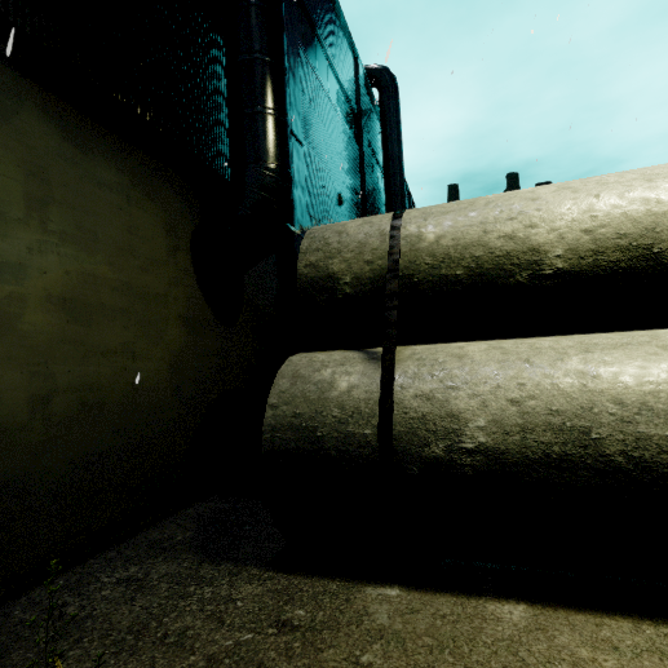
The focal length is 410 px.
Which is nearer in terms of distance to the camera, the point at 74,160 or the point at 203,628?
the point at 203,628

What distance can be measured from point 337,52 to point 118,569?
17.7 m

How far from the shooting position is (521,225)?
4224 mm

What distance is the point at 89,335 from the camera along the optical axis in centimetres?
453

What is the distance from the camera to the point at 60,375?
4.14 meters

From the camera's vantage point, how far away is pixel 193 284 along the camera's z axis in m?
6.38

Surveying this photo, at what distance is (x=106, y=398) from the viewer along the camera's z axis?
466 centimetres

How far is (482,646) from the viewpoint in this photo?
2.57 m

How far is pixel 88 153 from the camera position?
15.5 feet

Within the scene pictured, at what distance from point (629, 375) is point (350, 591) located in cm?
270

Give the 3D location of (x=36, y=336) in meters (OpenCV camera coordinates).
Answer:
(-2.93, 0.03, 3.95)

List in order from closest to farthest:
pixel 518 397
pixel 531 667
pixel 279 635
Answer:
pixel 531 667 < pixel 279 635 < pixel 518 397

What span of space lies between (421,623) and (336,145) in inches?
580

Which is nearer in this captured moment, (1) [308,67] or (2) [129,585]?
(2) [129,585]

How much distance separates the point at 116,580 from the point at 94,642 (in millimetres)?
891

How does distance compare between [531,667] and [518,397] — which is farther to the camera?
[518,397]

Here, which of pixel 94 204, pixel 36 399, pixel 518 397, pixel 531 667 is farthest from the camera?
pixel 94 204

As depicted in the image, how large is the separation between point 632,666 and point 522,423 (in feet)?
4.88

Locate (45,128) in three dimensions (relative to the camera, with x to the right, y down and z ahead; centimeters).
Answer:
(-301, -213, 425)

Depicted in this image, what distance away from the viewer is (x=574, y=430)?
9.95 feet

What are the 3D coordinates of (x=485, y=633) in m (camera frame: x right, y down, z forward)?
(0.99, 1.97, 2.69)

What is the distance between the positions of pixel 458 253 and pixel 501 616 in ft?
10.4

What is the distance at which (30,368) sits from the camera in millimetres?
3861
